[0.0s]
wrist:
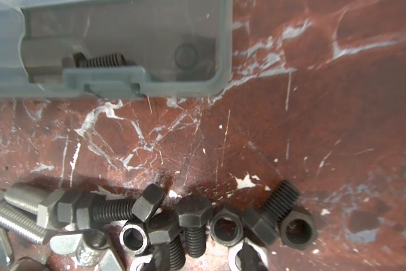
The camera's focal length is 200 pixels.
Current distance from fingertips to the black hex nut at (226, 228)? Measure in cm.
~3.5 cm.
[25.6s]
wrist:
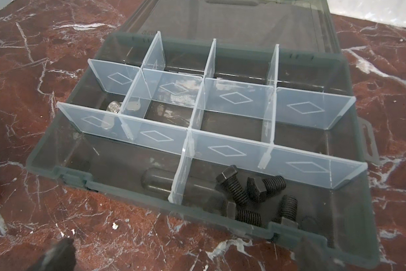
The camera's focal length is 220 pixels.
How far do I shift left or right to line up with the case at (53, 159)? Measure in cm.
13.7 cm left.
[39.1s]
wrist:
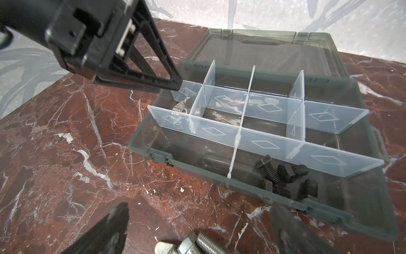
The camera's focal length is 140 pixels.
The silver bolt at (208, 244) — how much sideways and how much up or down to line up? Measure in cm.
1.4 cm right, 9.7 cm down.
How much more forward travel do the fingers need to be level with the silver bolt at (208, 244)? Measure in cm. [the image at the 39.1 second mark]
~2.8 cm.
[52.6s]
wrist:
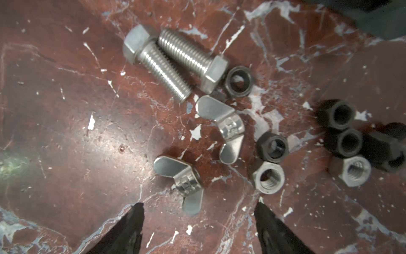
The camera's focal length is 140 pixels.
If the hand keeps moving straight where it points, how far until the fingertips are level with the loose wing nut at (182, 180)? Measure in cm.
~1.7 cm.
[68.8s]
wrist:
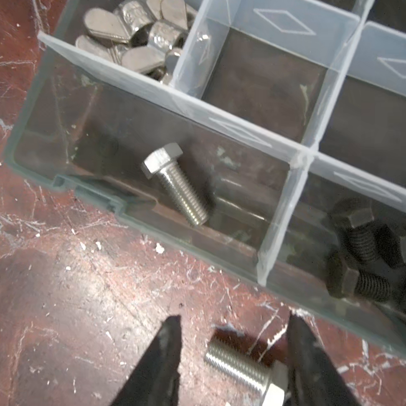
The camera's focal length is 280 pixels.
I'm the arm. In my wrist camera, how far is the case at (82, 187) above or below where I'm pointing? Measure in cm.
1.3 cm up.
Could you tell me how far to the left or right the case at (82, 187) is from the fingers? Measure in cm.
7.5 cm left.
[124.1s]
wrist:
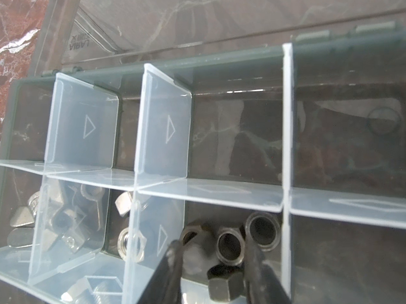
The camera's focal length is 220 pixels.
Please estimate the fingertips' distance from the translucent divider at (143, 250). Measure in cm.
~4.3 cm.
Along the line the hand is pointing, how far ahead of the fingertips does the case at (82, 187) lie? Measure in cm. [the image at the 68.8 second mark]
~6.5 cm.
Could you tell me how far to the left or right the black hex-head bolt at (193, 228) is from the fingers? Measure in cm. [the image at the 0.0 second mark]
0.4 cm left.
